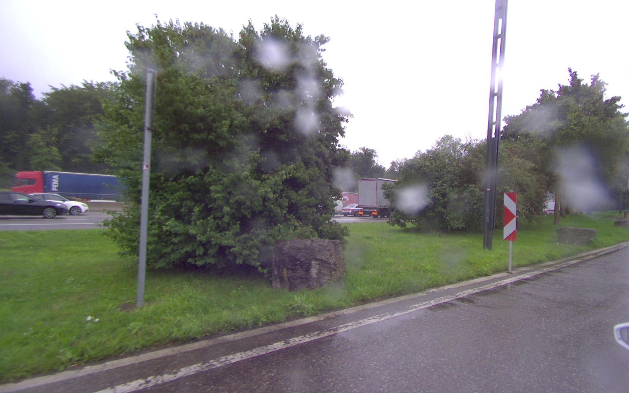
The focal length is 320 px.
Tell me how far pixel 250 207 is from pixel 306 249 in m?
1.21

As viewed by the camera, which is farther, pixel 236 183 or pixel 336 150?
pixel 336 150

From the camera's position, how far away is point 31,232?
1086 cm

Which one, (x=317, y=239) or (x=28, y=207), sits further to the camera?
(x=28, y=207)

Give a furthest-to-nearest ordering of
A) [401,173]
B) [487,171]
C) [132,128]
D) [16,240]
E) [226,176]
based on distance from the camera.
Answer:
[401,173]
[16,240]
[487,171]
[132,128]
[226,176]

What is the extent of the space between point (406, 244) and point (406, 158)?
6860mm

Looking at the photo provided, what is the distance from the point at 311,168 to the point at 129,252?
3.41m

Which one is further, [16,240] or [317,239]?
[16,240]

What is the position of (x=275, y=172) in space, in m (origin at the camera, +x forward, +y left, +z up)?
(6.23, 0.80, 0.49)

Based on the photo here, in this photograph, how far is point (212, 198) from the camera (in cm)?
532

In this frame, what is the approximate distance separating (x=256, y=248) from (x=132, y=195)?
3.08 m

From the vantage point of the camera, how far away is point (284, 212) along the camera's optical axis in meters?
5.90

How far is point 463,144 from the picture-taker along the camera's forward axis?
14.8 metres

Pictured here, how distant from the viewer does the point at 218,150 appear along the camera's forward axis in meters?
6.10

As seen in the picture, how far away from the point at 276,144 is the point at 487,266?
517 cm

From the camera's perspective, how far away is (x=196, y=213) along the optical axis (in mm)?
5473

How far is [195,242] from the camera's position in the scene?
537 centimetres

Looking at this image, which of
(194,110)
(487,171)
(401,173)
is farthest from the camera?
(401,173)

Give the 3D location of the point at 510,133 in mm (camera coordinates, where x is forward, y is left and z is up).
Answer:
(29615, -17765, 5746)

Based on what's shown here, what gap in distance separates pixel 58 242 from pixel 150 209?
22.5 ft

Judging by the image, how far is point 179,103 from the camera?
4762 mm

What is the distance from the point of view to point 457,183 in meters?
14.4

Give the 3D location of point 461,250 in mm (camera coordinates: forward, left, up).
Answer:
(8854, -3967, -1363)
